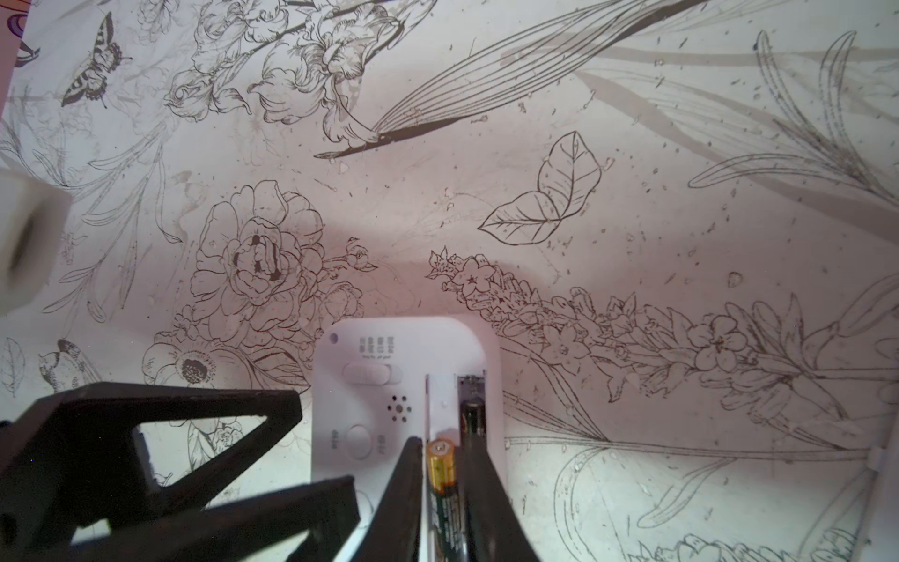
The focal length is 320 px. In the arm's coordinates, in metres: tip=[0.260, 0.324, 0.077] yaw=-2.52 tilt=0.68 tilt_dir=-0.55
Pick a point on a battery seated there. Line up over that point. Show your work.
Battery seated there: pixel (472, 416)
Spot straight below the gripper: (461, 434)
Offset right in the picture ~ 0.003 m
Offset up in the picture ~ 0.006 m
Picture right, in the arm's axes = (cos(yaw), sin(yaw)) = (cos(-2.52), sin(-2.52)) = (-0.813, -0.582)
Picture up, in the arm's axes = (-sin(yaw), cos(yaw)) = (0.582, -0.813)
Move = offset right * picture right + offset up * picture up = 0.003 * (-0.813, -0.582) + 0.006 * (0.582, -0.813) = (0.001, -0.007) m
New position = tip + move = (0.260, 0.324) + (0.001, -0.007) = (0.261, 0.317) m
Distance to move = sqrt(0.001**2 + (-0.007)**2) = 0.007 m
Lined up already (within 0.02 m)? 0.007 < 0.02, so yes
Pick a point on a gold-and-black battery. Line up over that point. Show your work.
Gold-and-black battery: pixel (440, 481)
Spot straight below the gripper: (461, 434)
Offset right in the picture ~ -0.007 m
Offset up in the picture ~ -0.016 m
Picture right, in the arm's axes = (cos(yaw), sin(yaw)) = (cos(-2.52), sin(-2.52)) = (-0.813, -0.582)
Picture up, in the arm's axes = (-sin(yaw), cos(yaw)) = (0.582, -0.813)
Move = offset right * picture right + offset up * picture up = -0.007 * (-0.813, -0.582) + (-0.016) * (0.582, -0.813) = (-0.004, 0.017) m
New position = tip + move = (0.260, 0.324) + (-0.004, 0.017) = (0.256, 0.341) m
Distance to move = sqrt((-0.004)**2 + 0.017**2) = 0.017 m
Lined up already (within 0.02 m)? 0.017 < 0.02, so yes
